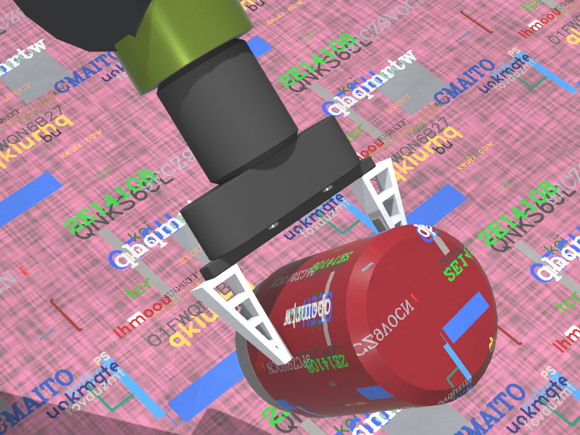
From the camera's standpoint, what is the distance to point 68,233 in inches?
39.31

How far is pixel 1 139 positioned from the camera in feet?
3.464

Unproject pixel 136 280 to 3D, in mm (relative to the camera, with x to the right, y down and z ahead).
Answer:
(-117, 48, 972)

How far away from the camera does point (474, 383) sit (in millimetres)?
542

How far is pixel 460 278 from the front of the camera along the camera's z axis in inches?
21.39

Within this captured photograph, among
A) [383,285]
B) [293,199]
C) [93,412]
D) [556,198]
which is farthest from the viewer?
[556,198]

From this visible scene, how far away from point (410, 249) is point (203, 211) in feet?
0.295

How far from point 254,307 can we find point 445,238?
3.45 inches

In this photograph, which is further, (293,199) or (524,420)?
(524,420)

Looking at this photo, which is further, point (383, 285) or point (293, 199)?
point (293, 199)

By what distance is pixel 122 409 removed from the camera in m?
0.905

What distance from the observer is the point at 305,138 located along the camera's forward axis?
0.571 meters

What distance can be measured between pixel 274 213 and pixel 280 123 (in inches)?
1.55

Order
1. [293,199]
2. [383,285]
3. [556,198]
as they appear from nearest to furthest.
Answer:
1. [383,285]
2. [293,199]
3. [556,198]

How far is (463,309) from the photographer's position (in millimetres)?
541

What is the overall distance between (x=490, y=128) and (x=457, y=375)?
564mm

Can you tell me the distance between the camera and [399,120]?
1.074m

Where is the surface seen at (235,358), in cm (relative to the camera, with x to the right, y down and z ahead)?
(-4.0, 10.3, 93.1)

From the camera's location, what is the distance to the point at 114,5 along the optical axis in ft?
1.754

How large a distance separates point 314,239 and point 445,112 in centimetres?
17.5

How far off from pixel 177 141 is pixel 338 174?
497 millimetres

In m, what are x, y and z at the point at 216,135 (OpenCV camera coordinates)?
(-0.032, -0.036, 0.552)

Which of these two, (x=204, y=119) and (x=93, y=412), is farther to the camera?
(x=93, y=412)
